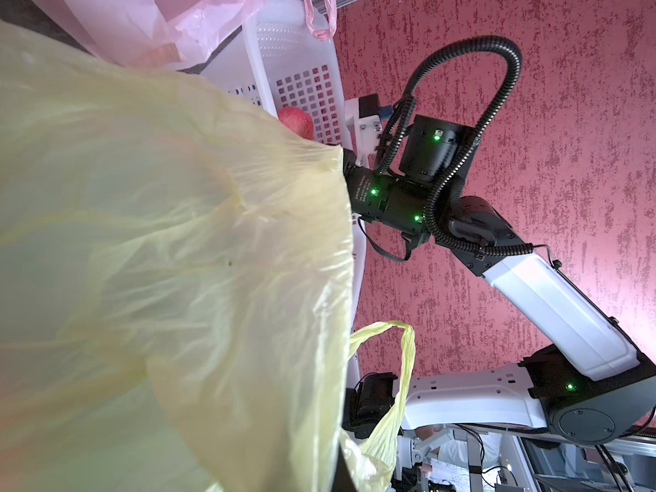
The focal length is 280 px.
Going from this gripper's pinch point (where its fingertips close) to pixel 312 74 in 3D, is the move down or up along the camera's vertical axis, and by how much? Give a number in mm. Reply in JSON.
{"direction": "up", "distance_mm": 286}

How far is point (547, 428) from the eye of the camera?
0.360m

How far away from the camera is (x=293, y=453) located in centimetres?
6.6

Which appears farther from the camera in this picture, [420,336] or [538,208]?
[420,336]

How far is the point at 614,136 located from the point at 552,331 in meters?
0.484

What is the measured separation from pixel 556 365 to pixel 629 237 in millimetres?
428

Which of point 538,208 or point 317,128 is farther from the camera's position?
point 538,208

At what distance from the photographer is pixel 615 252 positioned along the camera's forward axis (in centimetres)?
62.0

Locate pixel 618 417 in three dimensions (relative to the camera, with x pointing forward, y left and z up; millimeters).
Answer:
(323, -311, -173)

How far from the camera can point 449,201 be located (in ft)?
1.024

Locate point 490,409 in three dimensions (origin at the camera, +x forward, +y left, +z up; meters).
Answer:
(0.390, -0.215, -0.205)

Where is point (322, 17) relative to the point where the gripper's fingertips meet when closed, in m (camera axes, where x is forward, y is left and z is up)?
(0.183, 0.000, 0.266)

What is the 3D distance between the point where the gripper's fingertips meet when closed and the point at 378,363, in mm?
804

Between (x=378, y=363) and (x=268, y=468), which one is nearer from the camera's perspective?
(x=268, y=468)

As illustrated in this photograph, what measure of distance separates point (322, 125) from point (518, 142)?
17.86 inches

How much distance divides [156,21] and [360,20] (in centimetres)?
67.4

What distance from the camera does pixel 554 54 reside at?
0.575m

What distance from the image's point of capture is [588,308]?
324mm

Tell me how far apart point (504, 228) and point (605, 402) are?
0.681 ft

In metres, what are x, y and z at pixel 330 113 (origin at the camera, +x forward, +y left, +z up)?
(0.429, -0.002, 0.192)

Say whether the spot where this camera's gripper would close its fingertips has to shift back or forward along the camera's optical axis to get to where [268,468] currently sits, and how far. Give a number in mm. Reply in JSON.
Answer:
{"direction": "back", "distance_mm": 17}

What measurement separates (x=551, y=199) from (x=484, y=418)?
0.473 meters

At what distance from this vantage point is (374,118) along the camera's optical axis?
0.375 meters

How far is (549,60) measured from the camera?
0.579 metres

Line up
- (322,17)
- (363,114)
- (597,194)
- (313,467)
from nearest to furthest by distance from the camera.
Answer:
(313,467)
(322,17)
(363,114)
(597,194)

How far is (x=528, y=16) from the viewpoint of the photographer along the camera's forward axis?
57.2 cm

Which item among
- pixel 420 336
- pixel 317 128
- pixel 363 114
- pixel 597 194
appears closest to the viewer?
pixel 363 114
